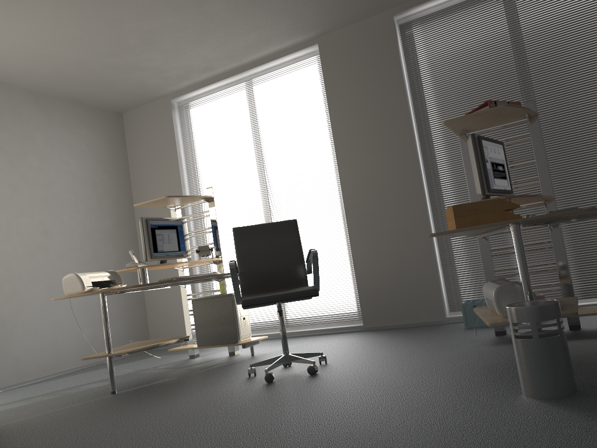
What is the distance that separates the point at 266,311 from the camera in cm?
576

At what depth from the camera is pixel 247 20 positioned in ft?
15.5

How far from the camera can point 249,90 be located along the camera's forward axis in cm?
578

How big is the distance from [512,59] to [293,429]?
3.75m

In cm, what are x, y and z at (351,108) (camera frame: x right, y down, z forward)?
(53, -114, 510)

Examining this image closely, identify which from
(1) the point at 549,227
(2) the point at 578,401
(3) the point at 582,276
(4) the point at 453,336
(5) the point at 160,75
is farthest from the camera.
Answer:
(5) the point at 160,75

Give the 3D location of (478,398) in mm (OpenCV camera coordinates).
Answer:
(763, 741, 2195)

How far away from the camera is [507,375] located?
98.7 inches

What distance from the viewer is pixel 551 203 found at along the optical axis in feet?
11.4

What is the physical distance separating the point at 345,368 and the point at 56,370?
11.0ft

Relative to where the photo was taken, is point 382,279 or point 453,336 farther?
point 382,279

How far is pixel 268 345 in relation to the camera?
5054 millimetres

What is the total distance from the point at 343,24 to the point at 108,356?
370 cm

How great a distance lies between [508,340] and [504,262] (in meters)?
1.23

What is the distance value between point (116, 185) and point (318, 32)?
3.02m

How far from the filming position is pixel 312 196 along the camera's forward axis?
18.1 ft

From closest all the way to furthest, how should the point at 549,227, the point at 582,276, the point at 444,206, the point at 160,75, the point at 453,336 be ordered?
the point at 549,227 → the point at 453,336 → the point at 582,276 → the point at 444,206 → the point at 160,75

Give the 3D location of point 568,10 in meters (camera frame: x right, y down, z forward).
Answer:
(2.24, -1.77, 4.28)

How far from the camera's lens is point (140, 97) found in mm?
6165

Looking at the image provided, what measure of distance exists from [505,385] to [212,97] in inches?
189

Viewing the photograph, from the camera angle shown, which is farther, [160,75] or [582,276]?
[160,75]

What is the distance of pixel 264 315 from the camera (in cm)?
577

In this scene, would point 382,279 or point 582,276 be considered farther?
point 382,279
